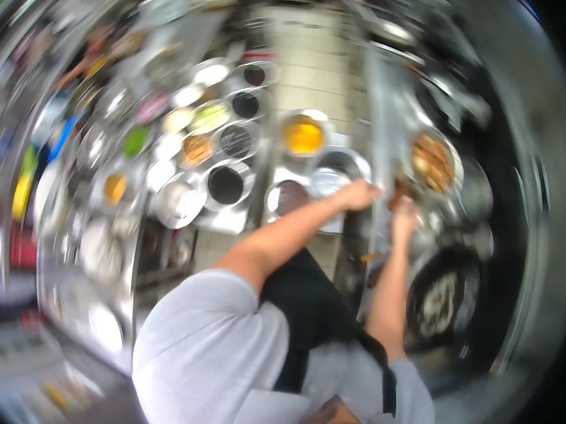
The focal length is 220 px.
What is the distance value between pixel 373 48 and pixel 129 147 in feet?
4.68

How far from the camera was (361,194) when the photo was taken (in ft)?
1.71

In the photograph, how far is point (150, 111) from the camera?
2.366 feet

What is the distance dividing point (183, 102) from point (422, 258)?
1.18 metres

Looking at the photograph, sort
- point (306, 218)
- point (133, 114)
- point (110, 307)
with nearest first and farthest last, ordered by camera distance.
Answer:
point (306, 218), point (110, 307), point (133, 114)

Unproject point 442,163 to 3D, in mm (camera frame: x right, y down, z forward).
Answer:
(613, -173, 647)

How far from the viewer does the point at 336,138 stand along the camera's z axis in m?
1.06

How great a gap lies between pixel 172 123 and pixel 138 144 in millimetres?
172

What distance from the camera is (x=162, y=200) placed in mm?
664

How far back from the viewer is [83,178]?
673 millimetres

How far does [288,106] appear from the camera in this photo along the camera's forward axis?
61.78 inches

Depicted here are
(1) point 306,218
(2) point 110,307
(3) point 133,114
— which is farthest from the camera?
(3) point 133,114

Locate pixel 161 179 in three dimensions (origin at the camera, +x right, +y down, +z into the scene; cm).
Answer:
(-45.1, -12.0, 71.6)

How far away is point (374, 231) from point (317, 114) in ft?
1.85

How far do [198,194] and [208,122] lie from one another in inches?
11.18

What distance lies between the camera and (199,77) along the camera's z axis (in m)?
0.74

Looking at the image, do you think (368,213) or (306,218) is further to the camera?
(368,213)

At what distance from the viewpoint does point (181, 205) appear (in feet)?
2.43

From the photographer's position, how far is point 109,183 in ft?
2.18

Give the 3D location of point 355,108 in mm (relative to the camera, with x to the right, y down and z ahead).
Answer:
(592, -805, 1503)

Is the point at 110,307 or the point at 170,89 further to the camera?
the point at 170,89

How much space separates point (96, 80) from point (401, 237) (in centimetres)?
157.8
